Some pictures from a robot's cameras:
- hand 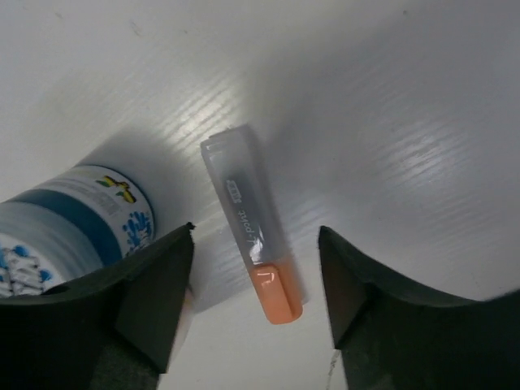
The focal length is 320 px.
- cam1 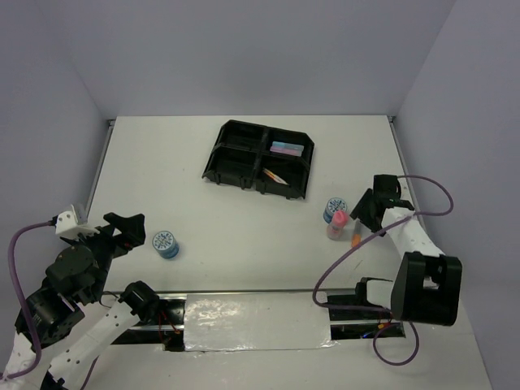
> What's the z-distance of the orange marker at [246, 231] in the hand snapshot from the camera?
Approx. 6.9 inches
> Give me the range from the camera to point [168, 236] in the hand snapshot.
Approx. 5.1 inches
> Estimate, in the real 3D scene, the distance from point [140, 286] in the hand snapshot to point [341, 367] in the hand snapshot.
Approx. 2.6 inches
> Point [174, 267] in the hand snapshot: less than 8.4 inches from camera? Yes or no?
Yes
